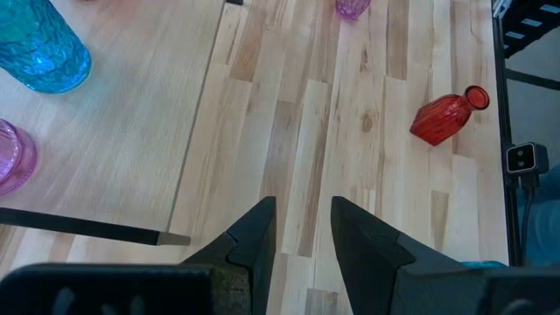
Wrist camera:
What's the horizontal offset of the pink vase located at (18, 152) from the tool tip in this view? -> 22.2 centimetres left
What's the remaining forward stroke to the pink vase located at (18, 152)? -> 11.6 centimetres
